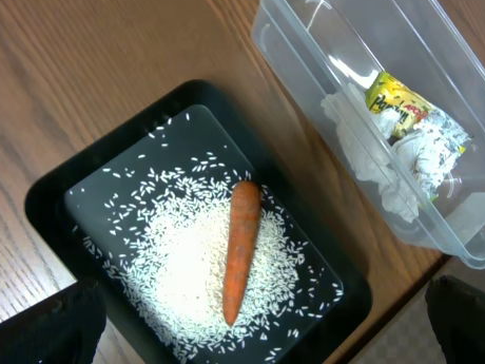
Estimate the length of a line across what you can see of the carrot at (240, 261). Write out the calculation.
Physical span: about 12.6 cm
Opposite edges: (235, 319), (248, 181)
Span in the image = sqrt((248 - 235)^2 + (319 - 181)^2) = 139 px
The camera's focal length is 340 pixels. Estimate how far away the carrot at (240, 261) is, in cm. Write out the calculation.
Distance from the camera = focal length * physical span / span in the image = 340 * 12.6 / 139 = 30.8 cm
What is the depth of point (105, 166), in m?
0.31
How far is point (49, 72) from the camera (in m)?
0.31
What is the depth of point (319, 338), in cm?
33.5
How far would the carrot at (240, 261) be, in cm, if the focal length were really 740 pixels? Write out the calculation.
Distance from the camera = focal length * physical span / span in the image = 740 * 12.6 / 139 = 67.1 cm
